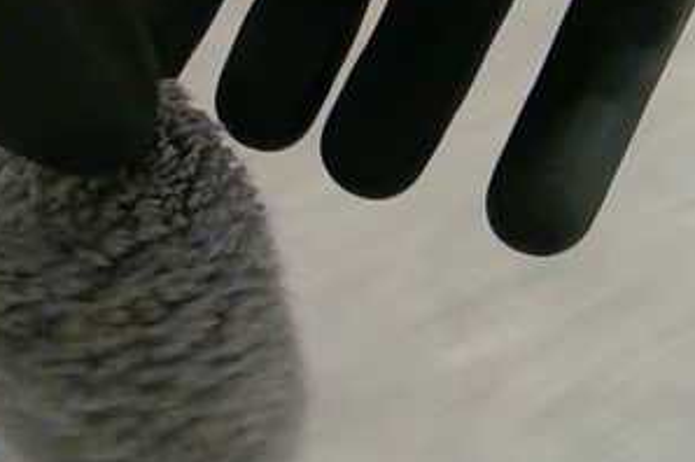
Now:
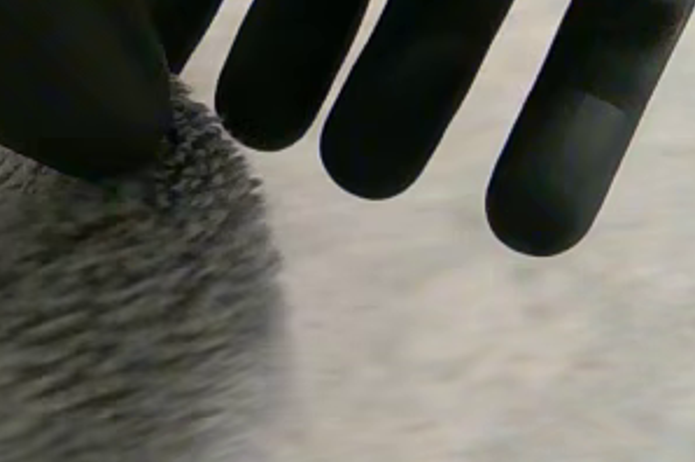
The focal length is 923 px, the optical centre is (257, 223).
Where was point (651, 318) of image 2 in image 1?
out of view
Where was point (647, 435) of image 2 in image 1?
out of view
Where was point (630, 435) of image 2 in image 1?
out of view
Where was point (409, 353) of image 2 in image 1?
out of view
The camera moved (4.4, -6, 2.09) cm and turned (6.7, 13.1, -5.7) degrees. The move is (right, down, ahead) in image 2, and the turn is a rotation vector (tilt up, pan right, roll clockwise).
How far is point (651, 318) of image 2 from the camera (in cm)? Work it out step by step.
In image 1: out of view, so can't triangulate
Depth ≈ 58.2 cm
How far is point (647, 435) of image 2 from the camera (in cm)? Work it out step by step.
In image 1: out of view, so can't triangulate
Depth ≈ 57.8 cm
